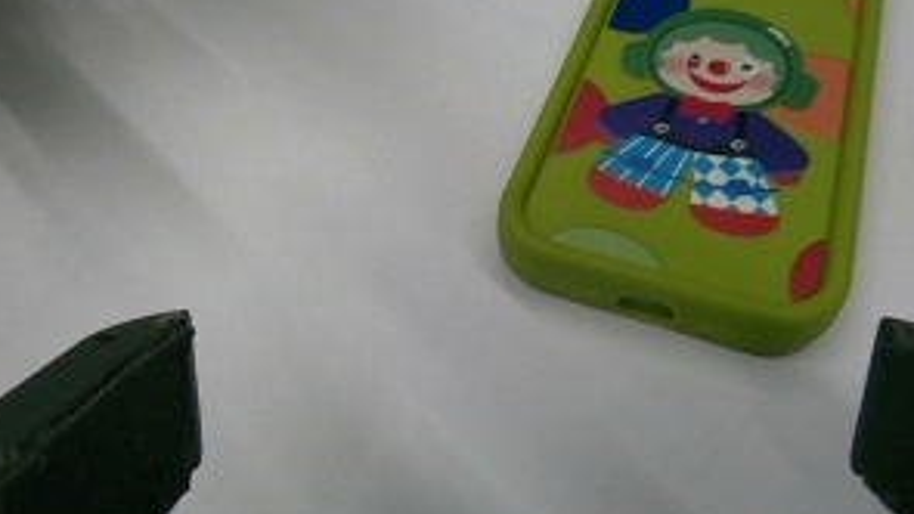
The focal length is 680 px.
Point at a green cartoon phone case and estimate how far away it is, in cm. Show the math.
Position in the image: (680, 209)
Edge pixels: (546, 104), (866, 140)
Apparent size = √((866 - 546)² + (140 - 104)²) = 322 px
Actual size ≈ 7.5 cm
Depth = focal length × actual size / apparent size = 680 × 7.5 / 322 = 15.8 cm
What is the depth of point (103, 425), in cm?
6.7
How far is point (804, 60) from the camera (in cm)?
17.3
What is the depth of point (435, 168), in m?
0.177
